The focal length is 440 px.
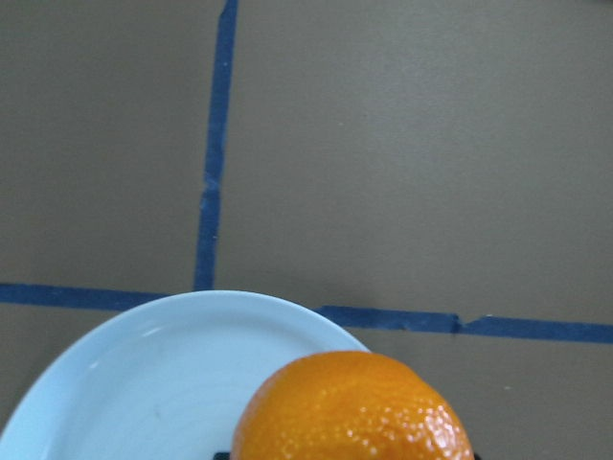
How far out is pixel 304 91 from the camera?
243 mm

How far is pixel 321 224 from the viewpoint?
0.748 feet

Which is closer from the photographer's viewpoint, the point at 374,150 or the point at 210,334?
the point at 210,334

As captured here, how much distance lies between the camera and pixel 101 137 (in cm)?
23.0

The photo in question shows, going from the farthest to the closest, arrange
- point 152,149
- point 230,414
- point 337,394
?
point 152,149 → point 230,414 → point 337,394

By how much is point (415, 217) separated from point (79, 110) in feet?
0.61

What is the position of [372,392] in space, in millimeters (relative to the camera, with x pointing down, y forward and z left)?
(54, 145, -21)

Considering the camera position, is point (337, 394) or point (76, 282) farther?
point (76, 282)

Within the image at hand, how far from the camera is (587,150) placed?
0.25 metres

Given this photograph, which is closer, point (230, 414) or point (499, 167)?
point (230, 414)

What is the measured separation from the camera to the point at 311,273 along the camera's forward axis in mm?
223

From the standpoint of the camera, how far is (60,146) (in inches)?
8.95

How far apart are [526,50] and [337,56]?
112mm

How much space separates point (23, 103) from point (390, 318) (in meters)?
0.22

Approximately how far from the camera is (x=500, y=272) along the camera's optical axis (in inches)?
9.01

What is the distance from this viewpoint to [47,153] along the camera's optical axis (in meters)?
0.23

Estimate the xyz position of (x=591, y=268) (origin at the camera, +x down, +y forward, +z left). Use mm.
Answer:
(21, 233, -150)

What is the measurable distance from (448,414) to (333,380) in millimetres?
42

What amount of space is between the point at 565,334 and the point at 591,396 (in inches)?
1.24

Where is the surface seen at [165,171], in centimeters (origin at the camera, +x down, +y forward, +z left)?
(-3.0, 22.9, 7.3)

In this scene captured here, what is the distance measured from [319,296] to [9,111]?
0.19 metres

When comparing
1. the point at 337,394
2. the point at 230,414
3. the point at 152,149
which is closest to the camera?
the point at 337,394

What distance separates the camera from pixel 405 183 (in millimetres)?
236
